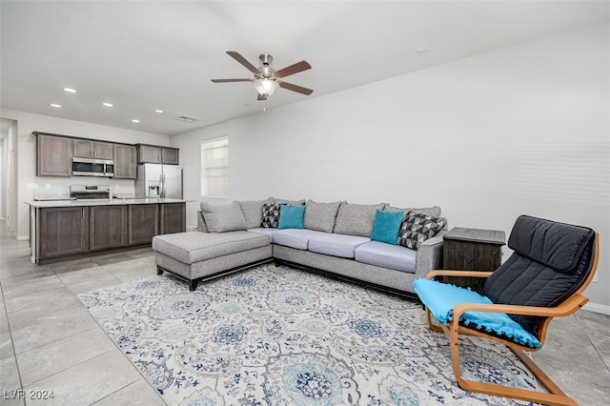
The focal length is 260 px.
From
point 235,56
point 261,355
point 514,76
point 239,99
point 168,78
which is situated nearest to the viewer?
point 261,355

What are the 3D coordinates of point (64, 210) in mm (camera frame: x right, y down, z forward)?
(-3789, 113, 4141)

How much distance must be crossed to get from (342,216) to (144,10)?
10.5 ft

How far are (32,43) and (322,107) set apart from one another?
3.75m

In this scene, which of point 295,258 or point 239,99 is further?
point 239,99

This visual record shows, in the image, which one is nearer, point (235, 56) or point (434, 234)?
point (235, 56)

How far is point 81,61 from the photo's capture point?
10.9 feet

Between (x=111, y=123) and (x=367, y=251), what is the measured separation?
7.08 m

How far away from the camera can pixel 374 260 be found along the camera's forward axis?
296cm

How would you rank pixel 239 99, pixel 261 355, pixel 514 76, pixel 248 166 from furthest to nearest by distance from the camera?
pixel 248 166 → pixel 239 99 → pixel 514 76 → pixel 261 355

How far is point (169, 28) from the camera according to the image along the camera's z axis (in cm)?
263

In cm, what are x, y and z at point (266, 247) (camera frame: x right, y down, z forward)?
(-58, 66, 394)

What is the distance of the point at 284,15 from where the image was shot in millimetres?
2436

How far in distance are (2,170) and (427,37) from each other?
12.2 meters

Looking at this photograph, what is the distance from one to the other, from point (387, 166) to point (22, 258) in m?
6.02

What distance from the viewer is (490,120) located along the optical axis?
3131 mm

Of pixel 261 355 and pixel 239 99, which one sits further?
pixel 239 99

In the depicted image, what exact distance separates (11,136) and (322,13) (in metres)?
8.08

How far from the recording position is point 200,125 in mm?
6793

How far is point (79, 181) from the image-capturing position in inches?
257

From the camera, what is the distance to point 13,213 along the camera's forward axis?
613cm

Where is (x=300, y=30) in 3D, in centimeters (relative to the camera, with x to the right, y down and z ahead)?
(-4, -175, 266)

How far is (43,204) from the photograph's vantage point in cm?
395
